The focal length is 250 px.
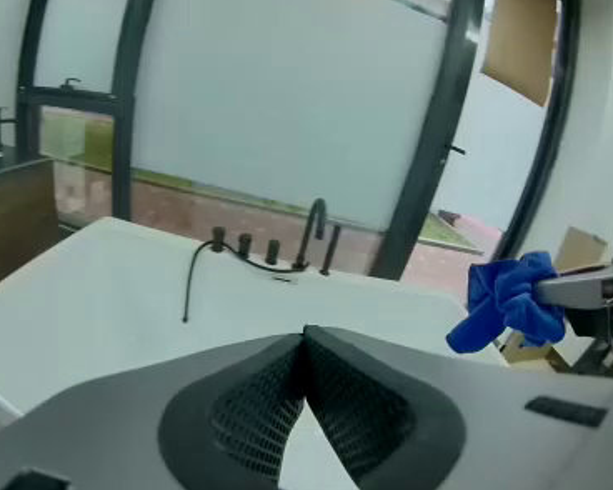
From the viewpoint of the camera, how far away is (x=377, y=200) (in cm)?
118.9

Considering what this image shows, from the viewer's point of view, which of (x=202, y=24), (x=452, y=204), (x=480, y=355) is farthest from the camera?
(x=452, y=204)

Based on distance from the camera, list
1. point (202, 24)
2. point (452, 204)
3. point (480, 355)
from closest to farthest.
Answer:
point (480, 355) → point (202, 24) → point (452, 204)

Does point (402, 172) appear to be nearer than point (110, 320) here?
No

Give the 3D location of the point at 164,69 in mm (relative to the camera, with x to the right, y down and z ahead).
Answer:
(-642, -771, 858)

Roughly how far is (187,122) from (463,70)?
130.6 centimetres

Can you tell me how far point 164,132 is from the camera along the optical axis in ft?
3.241

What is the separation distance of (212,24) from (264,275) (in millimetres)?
1068

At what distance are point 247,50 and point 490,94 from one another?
1.183 m

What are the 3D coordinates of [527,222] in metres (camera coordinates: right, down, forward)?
(1.322, -0.096, 1.224)

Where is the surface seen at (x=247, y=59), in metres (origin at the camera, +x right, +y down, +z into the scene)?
(-0.252, -0.783, 0.872)

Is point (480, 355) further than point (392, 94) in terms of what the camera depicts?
No

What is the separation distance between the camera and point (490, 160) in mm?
1097

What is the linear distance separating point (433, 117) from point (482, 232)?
755mm

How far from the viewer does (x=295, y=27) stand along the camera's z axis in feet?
2.691

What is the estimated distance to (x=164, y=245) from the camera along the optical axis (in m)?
0.712

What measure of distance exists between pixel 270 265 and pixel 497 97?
134.1cm

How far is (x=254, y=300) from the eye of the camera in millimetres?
777

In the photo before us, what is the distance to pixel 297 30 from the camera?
82.8 cm

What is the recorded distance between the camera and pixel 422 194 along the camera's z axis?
1.137 m

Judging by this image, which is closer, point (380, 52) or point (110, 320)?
point (110, 320)

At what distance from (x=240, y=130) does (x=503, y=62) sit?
1.357m

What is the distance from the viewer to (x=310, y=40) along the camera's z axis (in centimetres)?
85.0
